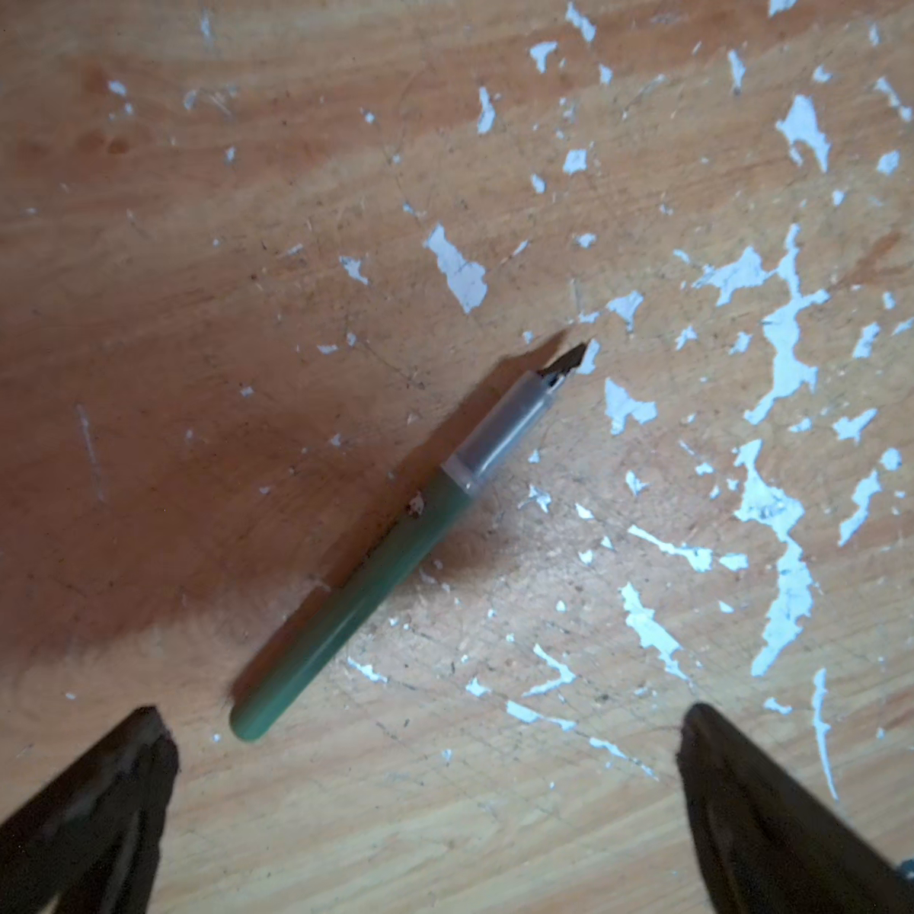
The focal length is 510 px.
Input: I'd like to know the vertical offset, gripper frame, from my fingers' line to the green pen located at 371,570. Measure in millimetres. Reply in plain English.
Output: 7mm up in the wrist view.
Input: right shift needed to reach the green pen located at 371,570?
Output: no
Input: Still short of the green pen located at 371,570 after the jaws advance 50mm straight ahead?
Output: no
